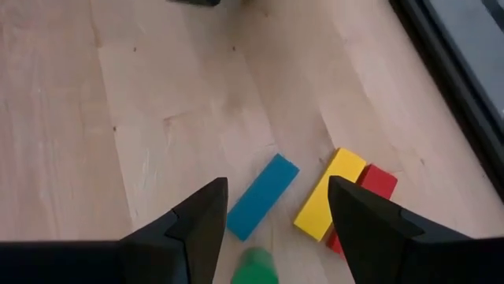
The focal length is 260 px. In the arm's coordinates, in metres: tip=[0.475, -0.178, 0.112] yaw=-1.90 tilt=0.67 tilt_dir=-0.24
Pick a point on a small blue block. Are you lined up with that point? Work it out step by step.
Small blue block: at (256, 202)
Going straight down, the gripper lands at: (276, 203)
Error right in the image ≈ -0.016 m
Error up in the image ≈ 0.001 m
Image right, in the arm's axes = (cos(yaw), sin(yaw)) = (cos(-1.90), sin(-1.90)) = (-0.323, -0.946)
Image up, in the arm's axes = (-sin(yaw), cos(yaw)) = (0.946, -0.323)
Move = error right · image right + error up · image up = -0.016 · (-0.323, -0.946) + 0.001 · (0.946, -0.323) = (0.006, 0.015) m
Target = tip + move = (0.475, -0.178) + (0.006, 0.015) = (0.481, -0.163) m
Length of the move = √(0.006² + 0.015²) = 0.016 m
Lined up (within 0.02 m)? 0.016 < 0.02, so yes
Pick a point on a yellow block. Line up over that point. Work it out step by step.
Yellow block: at (313, 219)
Going straight down, the gripper lands at: (276, 203)
Error right in the image ≈ 0.029 m
Error up in the image ≈ -0.012 m
Image right, in the arm's axes = (cos(yaw), sin(yaw)) = (cos(-1.90), sin(-1.90)) = (-0.323, -0.946)
Image up, in the arm's axes = (-sin(yaw), cos(yaw)) = (0.946, -0.323)
Move = error right · image right + error up · image up = 0.029 · (-0.323, -0.946) + (-0.012) · (0.946, -0.323) = (-0.021, -0.024) m
Target = tip + move = (0.475, -0.178) + (-0.021, -0.024) = (0.454, -0.202) m
Length of the move = √((-0.021)² + (-0.024)²) = 0.032 m
Lined up to begin with (within 0.02 m)? 0.032 ≥ 0.02, so no
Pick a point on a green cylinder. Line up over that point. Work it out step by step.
Green cylinder: at (256, 271)
Going straight down, the gripper lands at: (276, 203)
Error right in the image ≈ -0.013 m
Error up in the image ≈ -0.042 m
Image right, in the arm's axes = (cos(yaw), sin(yaw)) = (cos(-1.90), sin(-1.90)) = (-0.323, -0.946)
Image up, in the arm's axes = (-sin(yaw), cos(yaw)) = (0.946, -0.323)
Move = error right · image right + error up · image up = -0.013 · (-0.323, -0.946) + (-0.042) · (0.946, -0.323) = (-0.036, 0.026) m
Target = tip + move = (0.475, -0.178) + (-0.036, 0.026) = (0.439, -0.152) m
Length of the move = √((-0.036)² + 0.026²) = 0.044 m
Lined up to begin with (within 0.02 m)? 0.044 ≥ 0.02, so no
